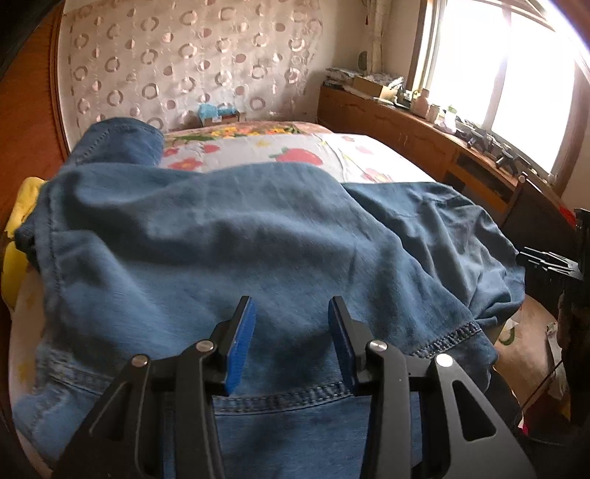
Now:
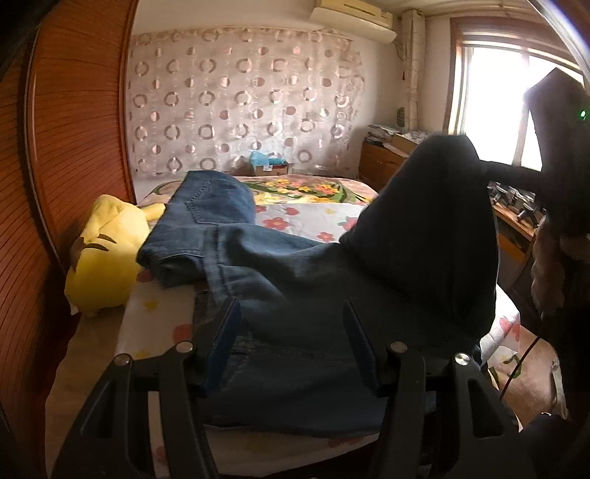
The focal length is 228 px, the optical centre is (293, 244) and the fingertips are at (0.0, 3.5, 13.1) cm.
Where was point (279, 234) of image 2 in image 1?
[144, 171]
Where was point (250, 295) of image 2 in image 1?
[78, 277]
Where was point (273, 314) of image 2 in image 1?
[103, 309]
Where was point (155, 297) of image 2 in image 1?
[33, 291]
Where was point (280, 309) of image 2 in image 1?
[117, 298]
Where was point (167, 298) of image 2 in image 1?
[40, 290]
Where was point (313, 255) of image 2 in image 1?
[185, 193]
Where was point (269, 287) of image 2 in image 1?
[103, 259]
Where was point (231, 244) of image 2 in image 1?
[67, 197]
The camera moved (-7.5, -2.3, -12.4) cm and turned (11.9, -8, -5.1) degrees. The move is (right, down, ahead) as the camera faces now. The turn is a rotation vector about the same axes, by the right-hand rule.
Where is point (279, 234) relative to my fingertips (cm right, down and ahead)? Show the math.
Match in image 1: (144, 171)
Lens distortion: too large to triangulate
Depth by eye: about 29.2 cm
Right of the camera = (x - centre x) * depth / focal length = (279 - 293) * 29.2 / 228 = -1.8 cm
Down from the camera = (y - centre y) * depth / focal length = (234 - 244) * 29.2 / 228 = -1.3 cm
Offset = (right, down, depth) - fingertips = (-1.8, -1.3, 29.2) - (0.0, 3.5, 13.1) = (-1.8, -4.8, 16.1) cm
Would closing now pinch that exact spot? no
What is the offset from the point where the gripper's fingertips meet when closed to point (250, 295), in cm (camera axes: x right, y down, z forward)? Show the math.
Match in image 1: (78, 277)
Lens distortion: too large to triangulate
Depth by eye: about 22.7 cm
Right of the camera = (x - centre x) * depth / focal length = (250 - 293) * 22.7 / 228 = -4.3 cm
Down from the camera = (y - centre y) * depth / focal length = (295 - 244) * 22.7 / 228 = 5.1 cm
Offset = (right, down, depth) - fingertips = (-4.3, 5.1, 22.7) - (0.0, 3.5, 13.1) = (-4.3, 1.6, 9.6) cm
Would closing now pinch that exact spot? no
